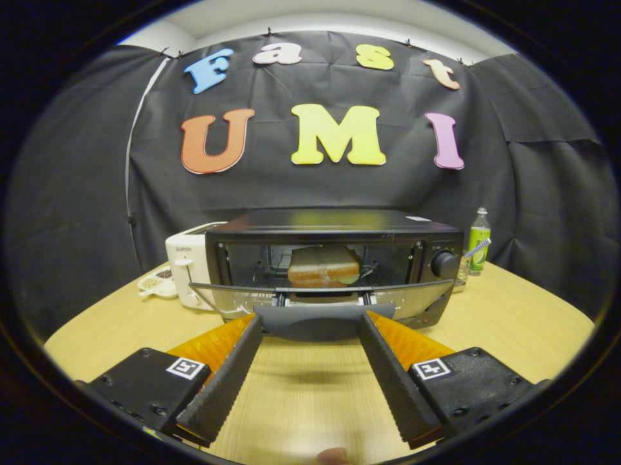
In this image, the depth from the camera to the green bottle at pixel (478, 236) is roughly 452 mm.
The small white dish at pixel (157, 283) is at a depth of 410 mm.
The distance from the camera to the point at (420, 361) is 73 mm.
